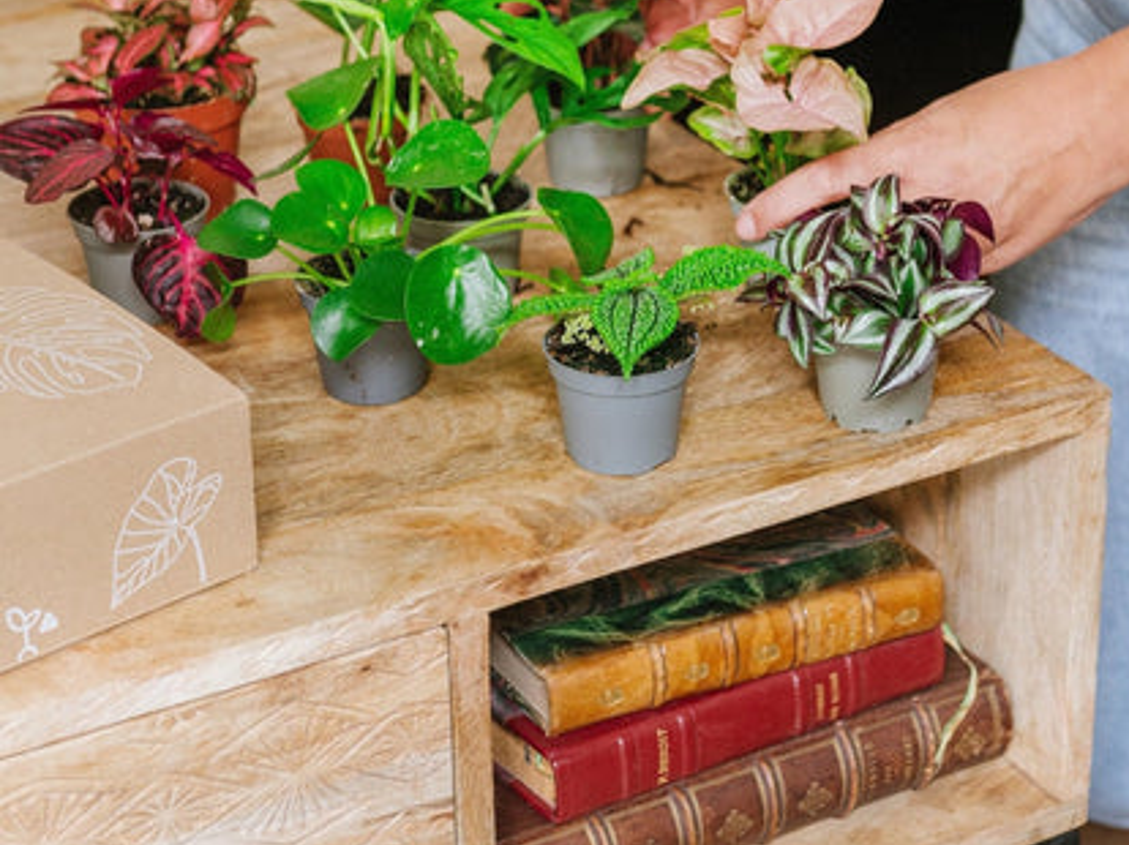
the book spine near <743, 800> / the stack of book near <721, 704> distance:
4.4 cm
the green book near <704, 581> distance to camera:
141.5 cm
